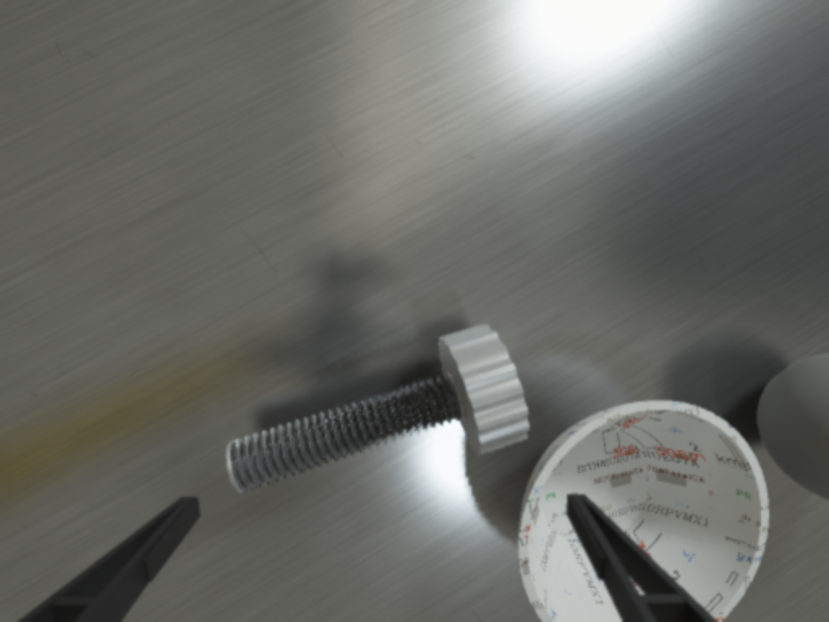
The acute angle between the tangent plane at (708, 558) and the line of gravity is 28 deg.
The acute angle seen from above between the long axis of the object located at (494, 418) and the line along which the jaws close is 15 deg.
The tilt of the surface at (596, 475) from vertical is 90 deg.
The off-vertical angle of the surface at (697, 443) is 29 deg.
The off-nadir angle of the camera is 10 deg.
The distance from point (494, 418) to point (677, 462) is 11 cm.
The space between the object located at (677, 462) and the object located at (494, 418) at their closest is 1 cm.
